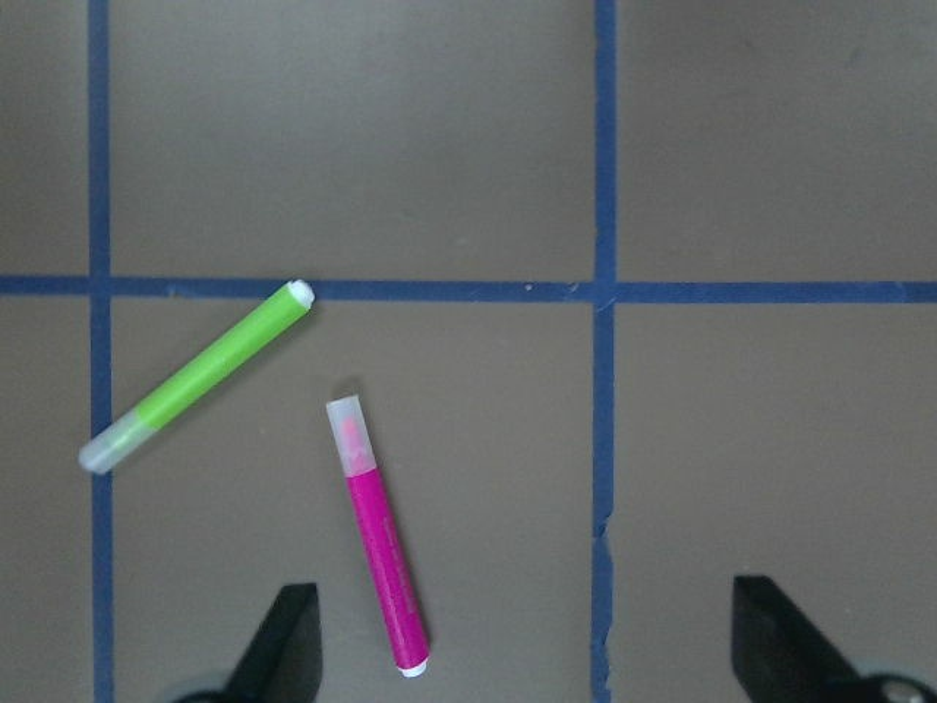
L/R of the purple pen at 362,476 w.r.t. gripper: left
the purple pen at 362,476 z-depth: 0.311 m
